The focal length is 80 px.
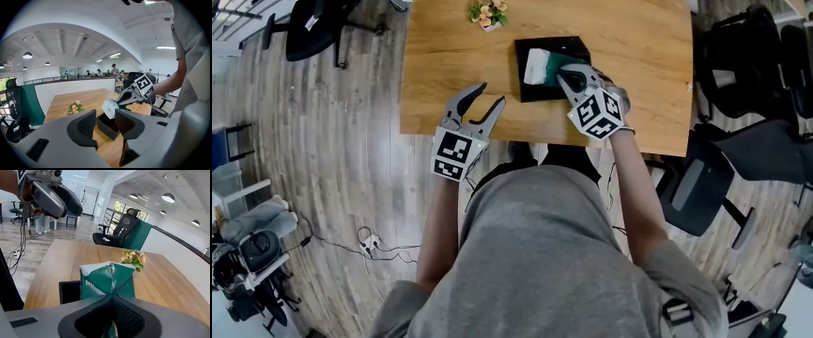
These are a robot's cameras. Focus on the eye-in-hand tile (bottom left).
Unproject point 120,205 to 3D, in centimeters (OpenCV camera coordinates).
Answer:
(99.2, -320.3, 499.6)

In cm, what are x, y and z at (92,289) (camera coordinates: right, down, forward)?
(-1.8, 5.0, 11.5)

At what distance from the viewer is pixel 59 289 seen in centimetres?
17.0

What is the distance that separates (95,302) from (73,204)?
0.20 metres

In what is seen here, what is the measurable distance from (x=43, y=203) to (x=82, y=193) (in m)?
3.66

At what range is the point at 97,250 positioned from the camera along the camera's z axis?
525 millimetres

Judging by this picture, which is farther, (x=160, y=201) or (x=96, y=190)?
(x=160, y=201)

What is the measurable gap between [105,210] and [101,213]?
218 millimetres

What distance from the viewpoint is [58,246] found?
0.45 meters

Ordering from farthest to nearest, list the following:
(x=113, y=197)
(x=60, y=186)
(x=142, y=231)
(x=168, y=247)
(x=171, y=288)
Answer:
(x=113, y=197) → (x=142, y=231) → (x=168, y=247) → (x=171, y=288) → (x=60, y=186)

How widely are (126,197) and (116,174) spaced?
8.115ft

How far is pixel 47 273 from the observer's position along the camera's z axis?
294 mm

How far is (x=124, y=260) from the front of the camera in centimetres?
32.1

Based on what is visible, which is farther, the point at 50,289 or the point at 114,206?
the point at 114,206

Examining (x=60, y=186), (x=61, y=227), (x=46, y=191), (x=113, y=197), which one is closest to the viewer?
(x=46, y=191)

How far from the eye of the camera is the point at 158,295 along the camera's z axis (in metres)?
0.33

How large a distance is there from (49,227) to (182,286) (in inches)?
111.99

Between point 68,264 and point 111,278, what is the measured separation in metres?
0.30

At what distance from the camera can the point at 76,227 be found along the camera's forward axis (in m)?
3.15

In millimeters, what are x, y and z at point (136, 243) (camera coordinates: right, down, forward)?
(523, -169, 1329)

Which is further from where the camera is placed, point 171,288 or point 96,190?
point 96,190

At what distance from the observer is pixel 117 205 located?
4993 mm

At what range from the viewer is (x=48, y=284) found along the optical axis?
257 mm
